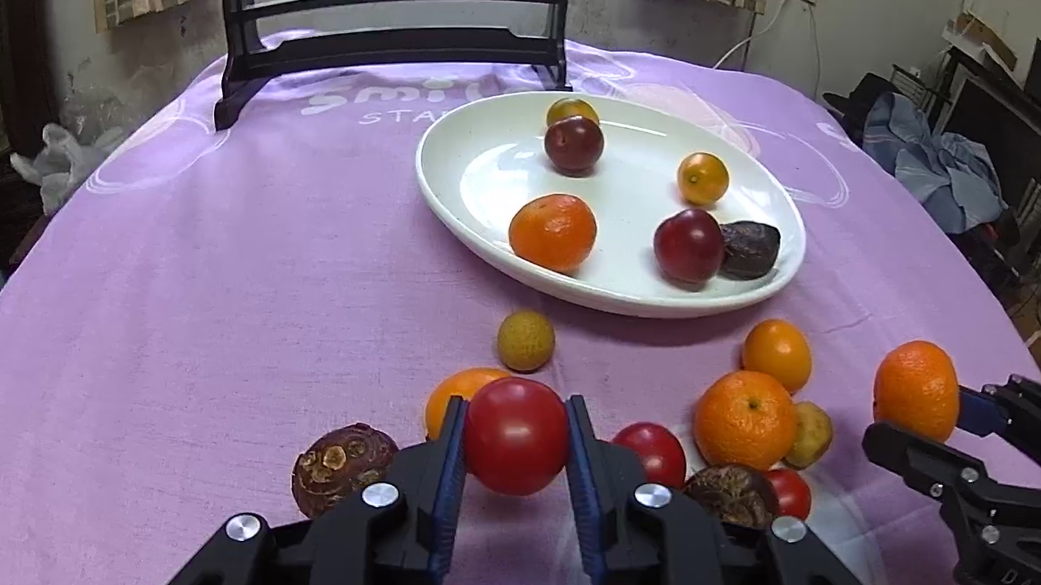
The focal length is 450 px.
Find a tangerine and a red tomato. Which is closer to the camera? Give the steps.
Tangerine: pixel (552, 231), depth ≈ 20.9 cm
Red tomato: pixel (516, 433), depth ≈ 10.2 cm
Comparison: 10.2 < 20.9
Answer: red tomato
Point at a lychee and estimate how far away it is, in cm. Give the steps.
Position in the image: (525, 340)
Edge pixels: (495, 341), (555, 341)
Size in pixels = 555 - 495 = 60 px
Physical size ≈ 2.5 cm
Depth = focal length × physical size / size in pixels = 450 × 2.5 / 60 = 18.8 cm
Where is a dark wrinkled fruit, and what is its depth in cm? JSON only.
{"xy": [751, 250], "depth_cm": 22.6}
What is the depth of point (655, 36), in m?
0.968
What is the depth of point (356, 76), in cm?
42.1
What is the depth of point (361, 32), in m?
0.394
